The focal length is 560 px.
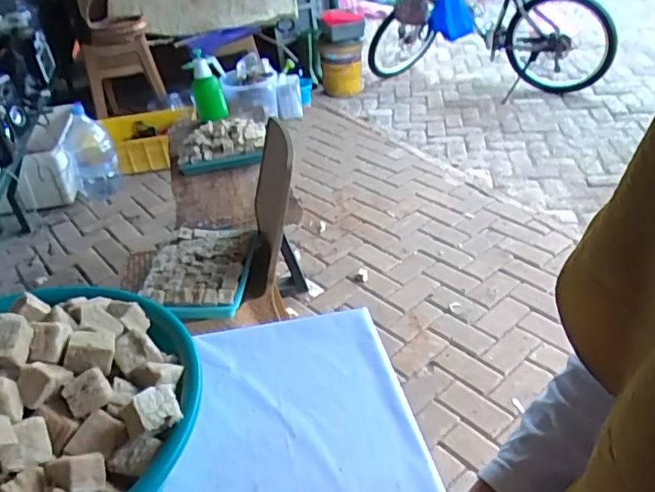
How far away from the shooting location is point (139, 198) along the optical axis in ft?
8.895

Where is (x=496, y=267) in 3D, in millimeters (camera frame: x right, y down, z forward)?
(618, 78, 2050)

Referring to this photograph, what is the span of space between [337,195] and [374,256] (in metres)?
0.508

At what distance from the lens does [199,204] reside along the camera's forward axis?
5.921 feet

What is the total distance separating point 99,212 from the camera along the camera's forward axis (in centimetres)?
268.7

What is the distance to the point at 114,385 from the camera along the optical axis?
0.526m

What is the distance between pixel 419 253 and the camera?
2.182 m

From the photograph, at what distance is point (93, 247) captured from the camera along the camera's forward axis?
2418mm

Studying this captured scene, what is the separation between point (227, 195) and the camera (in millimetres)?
1826

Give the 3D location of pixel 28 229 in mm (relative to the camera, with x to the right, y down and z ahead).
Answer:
(-1378, -78, 2587)

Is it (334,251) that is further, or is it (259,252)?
(334,251)

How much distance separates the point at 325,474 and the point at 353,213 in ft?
6.283

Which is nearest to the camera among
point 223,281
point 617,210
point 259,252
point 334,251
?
point 617,210

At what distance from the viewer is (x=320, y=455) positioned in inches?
23.65

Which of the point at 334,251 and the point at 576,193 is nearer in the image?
the point at 334,251

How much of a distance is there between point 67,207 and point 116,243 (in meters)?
0.424

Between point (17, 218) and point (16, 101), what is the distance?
53.0 centimetres

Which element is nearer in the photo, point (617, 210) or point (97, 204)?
point (617, 210)

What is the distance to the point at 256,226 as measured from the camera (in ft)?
5.415

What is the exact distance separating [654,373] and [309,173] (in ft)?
8.307

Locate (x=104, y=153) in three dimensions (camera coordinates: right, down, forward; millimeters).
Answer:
(-1076, -446, 2710)

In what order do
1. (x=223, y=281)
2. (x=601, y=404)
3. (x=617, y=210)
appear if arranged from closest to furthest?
(x=617, y=210)
(x=601, y=404)
(x=223, y=281)

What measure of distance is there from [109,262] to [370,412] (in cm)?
200.1
